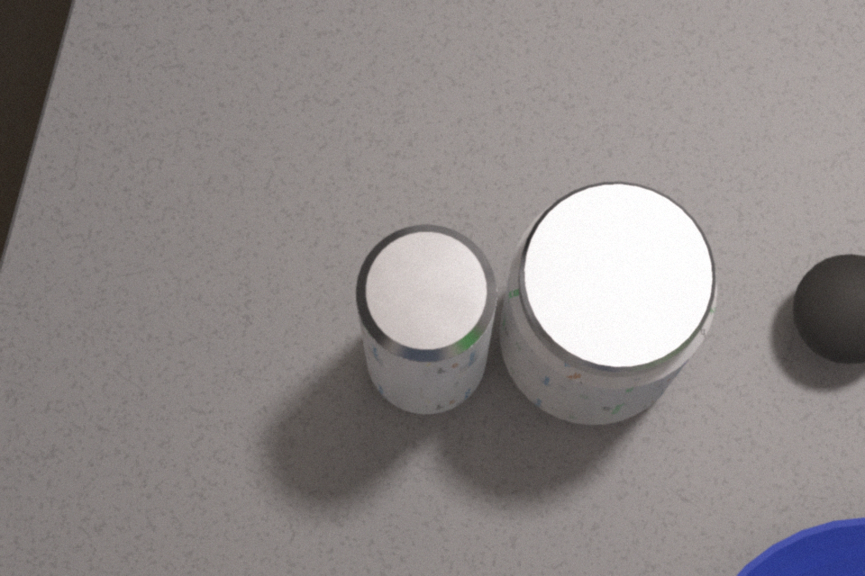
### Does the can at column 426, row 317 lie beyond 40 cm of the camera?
Yes

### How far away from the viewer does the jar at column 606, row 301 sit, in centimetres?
68.9 cm

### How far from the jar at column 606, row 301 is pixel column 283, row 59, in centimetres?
22.9 cm

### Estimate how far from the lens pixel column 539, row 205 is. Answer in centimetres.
82.1 cm

